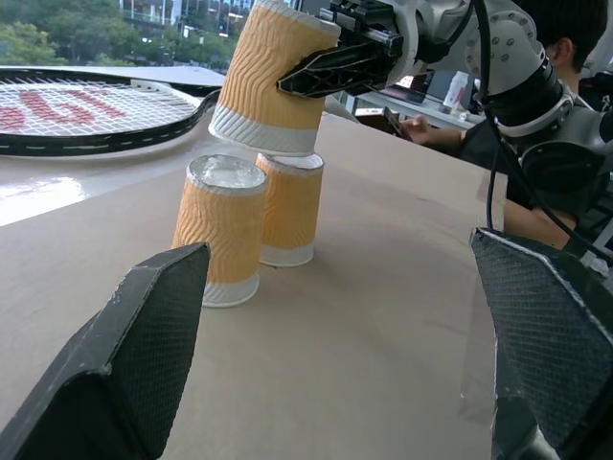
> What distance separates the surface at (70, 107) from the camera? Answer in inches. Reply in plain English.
Measured from the camera, the surface at (70, 107) is 18.2 inches away.
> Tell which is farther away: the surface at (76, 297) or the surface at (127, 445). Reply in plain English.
When the surface at (76, 297) and the surface at (127, 445) are compared by camera distance, the farther is the surface at (76, 297).
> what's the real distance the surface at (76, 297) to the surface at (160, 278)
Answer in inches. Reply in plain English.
The Euclidean distance from the surface at (76, 297) to the surface at (160, 278) measures 7.8 inches.
